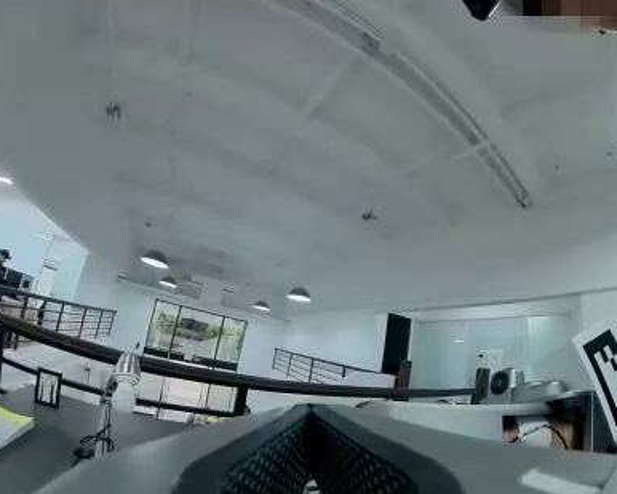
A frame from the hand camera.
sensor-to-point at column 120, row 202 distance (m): 4.75
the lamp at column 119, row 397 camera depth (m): 0.35
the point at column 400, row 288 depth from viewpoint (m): 4.43
